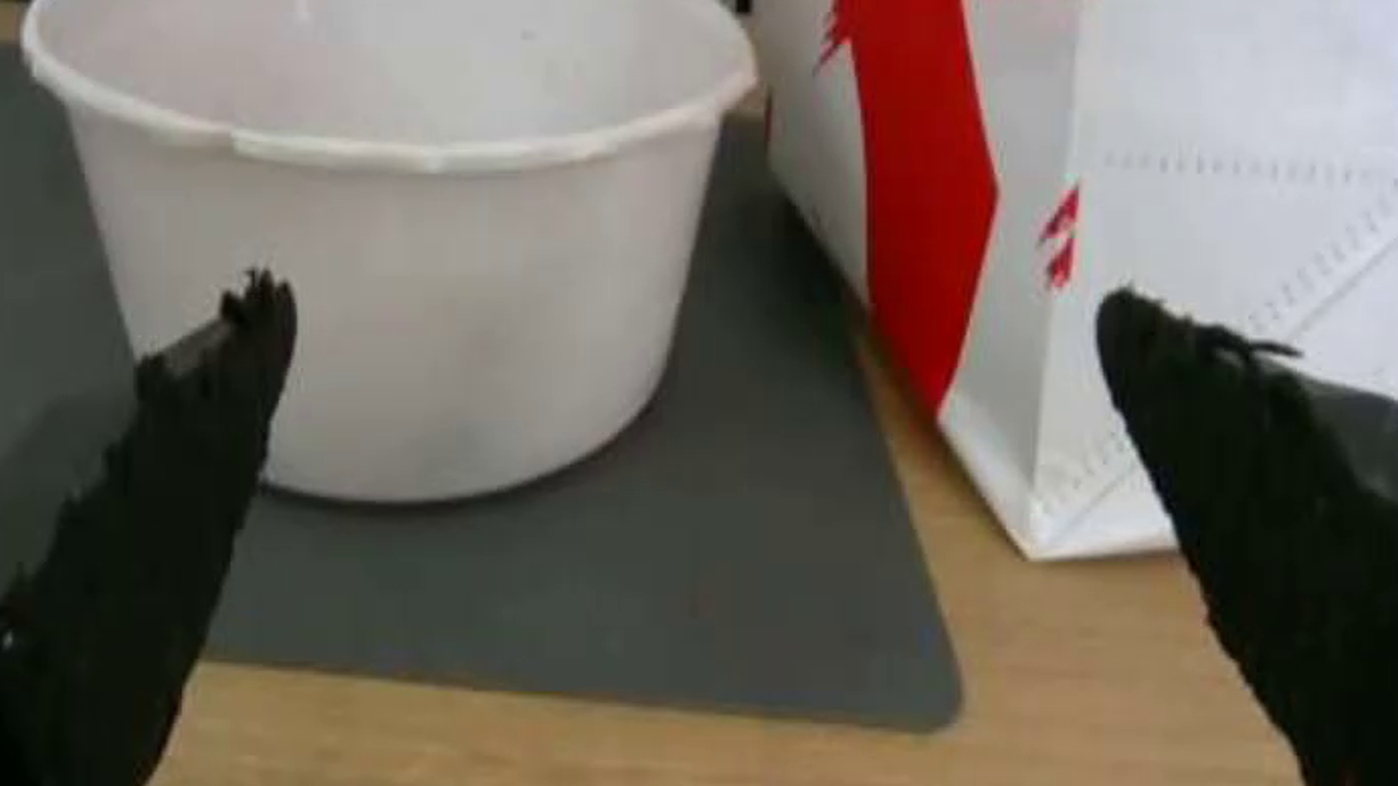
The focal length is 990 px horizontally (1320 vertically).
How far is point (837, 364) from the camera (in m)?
0.388
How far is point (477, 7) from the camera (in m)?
0.433
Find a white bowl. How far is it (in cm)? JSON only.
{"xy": [500, 100], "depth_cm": 43.6}
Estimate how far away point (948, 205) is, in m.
0.322
